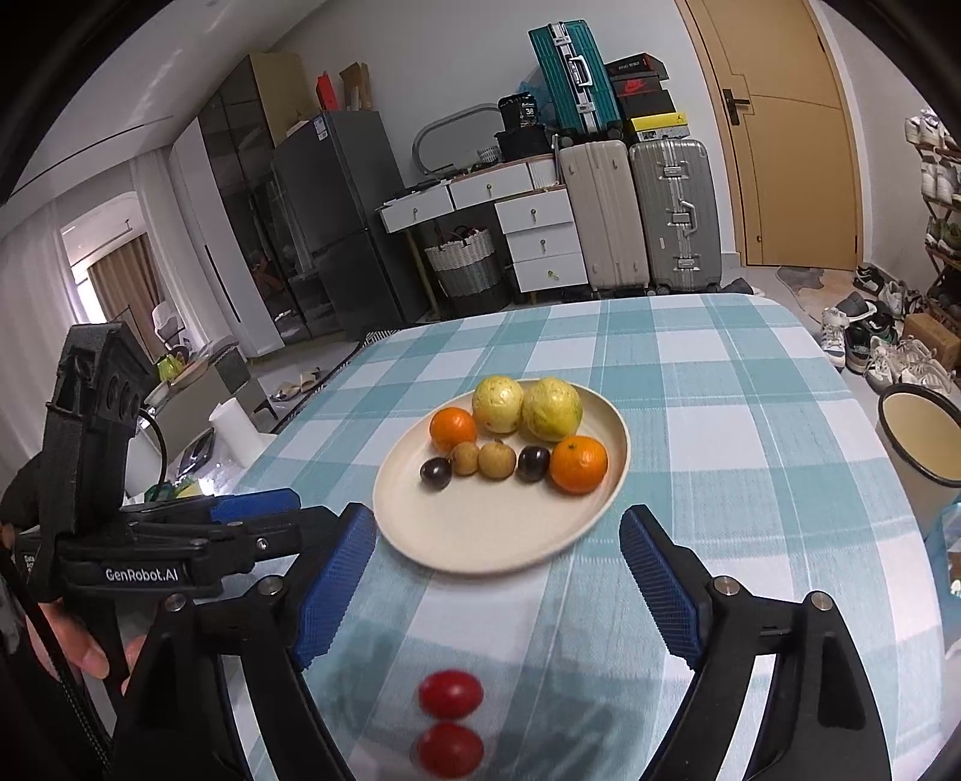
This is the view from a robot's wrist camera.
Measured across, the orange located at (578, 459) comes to 37 millimetres.
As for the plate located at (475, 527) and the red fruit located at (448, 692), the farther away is the plate.
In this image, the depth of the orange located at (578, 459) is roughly 232 millimetres.
